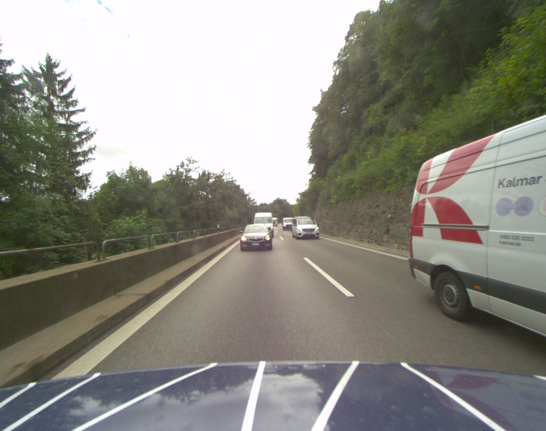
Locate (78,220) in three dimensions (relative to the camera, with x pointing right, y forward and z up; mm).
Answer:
(-12066, 16563, -347)

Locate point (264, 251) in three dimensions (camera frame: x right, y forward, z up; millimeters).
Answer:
(-525, 15294, -2012)

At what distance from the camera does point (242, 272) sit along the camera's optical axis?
9046 millimetres

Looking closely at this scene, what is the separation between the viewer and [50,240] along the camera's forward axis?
13.0 m

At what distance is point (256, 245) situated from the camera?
47.3ft

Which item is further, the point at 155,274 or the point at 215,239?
the point at 215,239

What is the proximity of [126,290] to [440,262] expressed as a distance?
6.04 metres

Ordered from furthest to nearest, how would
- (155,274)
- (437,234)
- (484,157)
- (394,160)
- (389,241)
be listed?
1. (394,160)
2. (155,274)
3. (389,241)
4. (437,234)
5. (484,157)

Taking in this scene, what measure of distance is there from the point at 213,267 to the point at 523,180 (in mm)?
9088

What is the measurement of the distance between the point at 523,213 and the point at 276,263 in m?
8.11

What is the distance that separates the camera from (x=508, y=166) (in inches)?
128

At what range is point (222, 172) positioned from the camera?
4932 cm

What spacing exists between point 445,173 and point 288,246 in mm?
13416

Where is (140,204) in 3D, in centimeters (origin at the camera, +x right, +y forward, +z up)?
(-1023, 2076, 85)

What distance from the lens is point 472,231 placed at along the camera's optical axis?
3672 mm

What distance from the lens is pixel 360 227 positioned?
18764 millimetres

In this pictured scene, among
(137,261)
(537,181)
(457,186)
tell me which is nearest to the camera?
(537,181)

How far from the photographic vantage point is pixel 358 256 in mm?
12112

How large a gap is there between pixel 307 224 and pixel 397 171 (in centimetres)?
1129

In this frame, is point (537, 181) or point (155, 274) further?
point (155, 274)

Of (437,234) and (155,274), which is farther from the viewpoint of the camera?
(155,274)

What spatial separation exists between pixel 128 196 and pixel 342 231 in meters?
17.6

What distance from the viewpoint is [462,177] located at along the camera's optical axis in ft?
13.0
